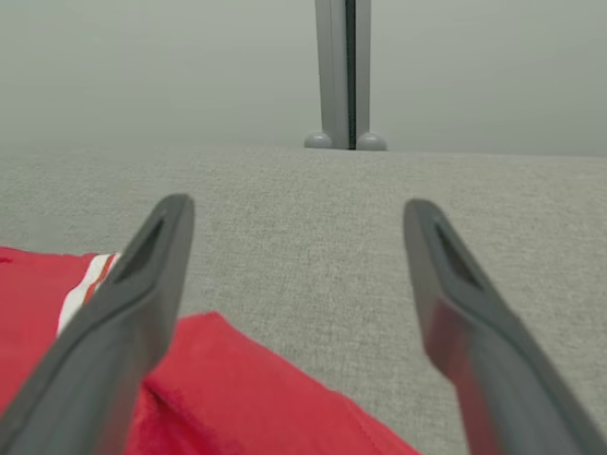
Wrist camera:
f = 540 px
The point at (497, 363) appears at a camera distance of 3 in.
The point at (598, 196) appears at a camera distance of 13 in.
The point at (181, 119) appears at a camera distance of 29 in.
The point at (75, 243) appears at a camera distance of 12 in.
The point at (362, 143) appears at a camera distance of 27 in.
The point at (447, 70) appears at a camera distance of 24 in.
